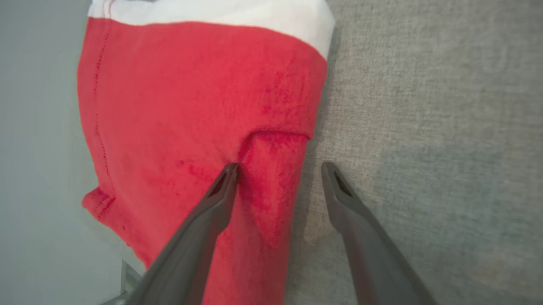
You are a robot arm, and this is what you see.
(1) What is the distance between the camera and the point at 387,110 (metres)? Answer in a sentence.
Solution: The point at 387,110 lies at roughly 0.093 m from the camera.
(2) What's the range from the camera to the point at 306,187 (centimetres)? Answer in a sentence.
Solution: From where the picture was taken, the point at 306,187 is about 11.0 cm away.
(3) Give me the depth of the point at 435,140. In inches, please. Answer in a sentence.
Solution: Along the camera's viewing axis, the point at 435,140 is 3.3 in out.
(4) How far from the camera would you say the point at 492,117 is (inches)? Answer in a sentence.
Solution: Relative to the camera, the point at 492,117 sits at a depth of 3.0 in.
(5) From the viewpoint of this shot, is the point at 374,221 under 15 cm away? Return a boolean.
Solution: True
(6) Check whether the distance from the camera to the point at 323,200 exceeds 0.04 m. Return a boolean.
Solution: True
